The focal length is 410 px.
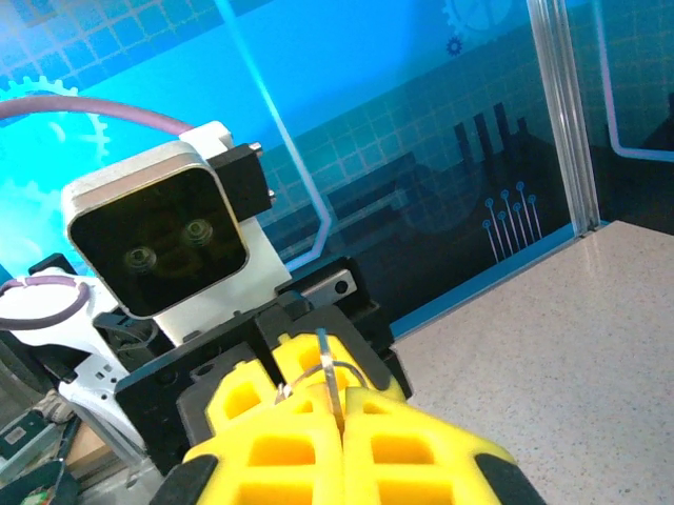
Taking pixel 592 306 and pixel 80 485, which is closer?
pixel 592 306

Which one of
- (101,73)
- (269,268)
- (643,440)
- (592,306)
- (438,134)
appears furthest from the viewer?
(438,134)

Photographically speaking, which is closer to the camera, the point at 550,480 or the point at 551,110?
the point at 550,480

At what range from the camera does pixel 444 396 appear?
619mm

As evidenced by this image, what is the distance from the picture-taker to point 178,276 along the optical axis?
0.133m

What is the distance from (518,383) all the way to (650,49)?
52.9cm

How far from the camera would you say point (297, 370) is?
119 mm

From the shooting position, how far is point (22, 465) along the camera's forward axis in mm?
813

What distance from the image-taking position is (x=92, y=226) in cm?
11.1

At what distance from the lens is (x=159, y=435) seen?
0.457ft

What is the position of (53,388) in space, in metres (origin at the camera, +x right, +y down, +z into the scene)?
(-0.295, 0.137, 0.422)

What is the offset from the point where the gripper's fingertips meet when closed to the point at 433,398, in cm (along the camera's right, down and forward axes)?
(14.3, 18.0, 53.1)

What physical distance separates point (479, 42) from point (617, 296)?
0.481 metres

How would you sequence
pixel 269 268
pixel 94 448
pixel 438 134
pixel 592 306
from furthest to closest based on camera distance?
pixel 94 448 > pixel 438 134 > pixel 592 306 > pixel 269 268

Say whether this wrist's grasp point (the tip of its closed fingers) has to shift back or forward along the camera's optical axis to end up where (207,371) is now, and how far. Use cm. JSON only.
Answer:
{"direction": "forward", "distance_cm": 4.5}

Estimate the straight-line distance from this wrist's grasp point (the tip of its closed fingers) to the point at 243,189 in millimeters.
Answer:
76

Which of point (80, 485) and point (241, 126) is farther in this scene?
point (80, 485)

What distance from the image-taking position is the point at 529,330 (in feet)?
2.166

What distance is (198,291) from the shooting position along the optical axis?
0.140m

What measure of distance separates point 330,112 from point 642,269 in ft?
1.897

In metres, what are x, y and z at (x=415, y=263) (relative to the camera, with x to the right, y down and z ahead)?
(0.152, 0.014, 0.818)

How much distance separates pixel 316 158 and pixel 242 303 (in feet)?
1.825

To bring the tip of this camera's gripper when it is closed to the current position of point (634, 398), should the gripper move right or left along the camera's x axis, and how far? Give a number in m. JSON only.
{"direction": "right", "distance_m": 0.359}

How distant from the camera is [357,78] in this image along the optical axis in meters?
0.676

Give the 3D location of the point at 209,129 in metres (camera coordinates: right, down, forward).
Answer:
(-0.044, -0.044, 0.141)

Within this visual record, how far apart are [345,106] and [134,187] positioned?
0.622 m

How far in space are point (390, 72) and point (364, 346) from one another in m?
0.660
